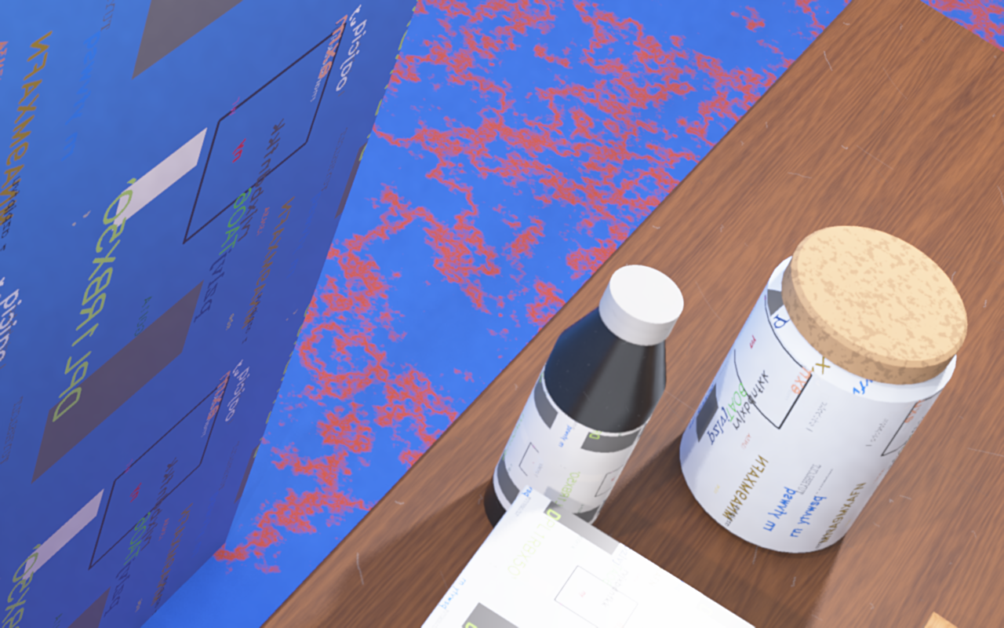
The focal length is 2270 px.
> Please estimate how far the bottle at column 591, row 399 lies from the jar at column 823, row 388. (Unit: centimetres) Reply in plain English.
Close to 10.1 cm.
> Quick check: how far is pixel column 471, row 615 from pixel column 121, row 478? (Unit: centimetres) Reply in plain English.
About 78.8 cm, straight-line.
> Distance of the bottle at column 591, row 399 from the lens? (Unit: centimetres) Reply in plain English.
About 88.9 cm.
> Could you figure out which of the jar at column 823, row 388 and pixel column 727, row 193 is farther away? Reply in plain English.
I think pixel column 727, row 193.
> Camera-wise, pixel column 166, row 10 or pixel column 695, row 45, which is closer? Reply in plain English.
Going with pixel column 166, row 10.
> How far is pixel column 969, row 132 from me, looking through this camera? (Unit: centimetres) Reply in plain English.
It's roughly 125.5 cm from the lens.
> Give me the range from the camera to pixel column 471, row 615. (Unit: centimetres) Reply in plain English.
Approximately 84.7 cm.
